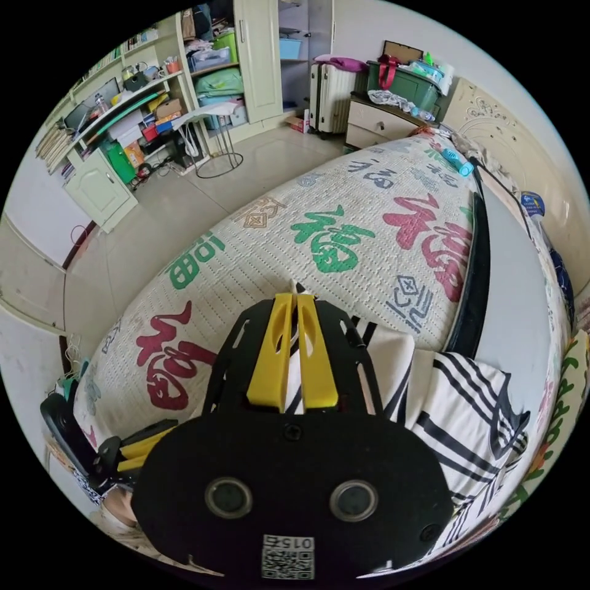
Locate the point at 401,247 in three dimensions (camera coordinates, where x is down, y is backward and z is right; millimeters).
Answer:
(-95, -273, 190)

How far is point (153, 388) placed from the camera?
19.8cm

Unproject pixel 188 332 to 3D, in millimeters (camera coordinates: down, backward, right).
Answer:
(47, -231, -161)

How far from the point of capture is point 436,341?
21.1 cm

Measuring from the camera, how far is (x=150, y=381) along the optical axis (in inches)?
7.93

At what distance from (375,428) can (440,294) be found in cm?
29.6

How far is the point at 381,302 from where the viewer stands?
0.241 metres

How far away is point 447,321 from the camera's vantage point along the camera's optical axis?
0.220 meters

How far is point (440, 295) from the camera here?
235 mm

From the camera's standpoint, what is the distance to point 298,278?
0.254 m

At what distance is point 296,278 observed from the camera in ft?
0.824

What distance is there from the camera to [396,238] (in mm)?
280

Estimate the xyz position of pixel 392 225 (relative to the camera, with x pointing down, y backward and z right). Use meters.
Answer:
(-0.145, -0.290, 0.188)
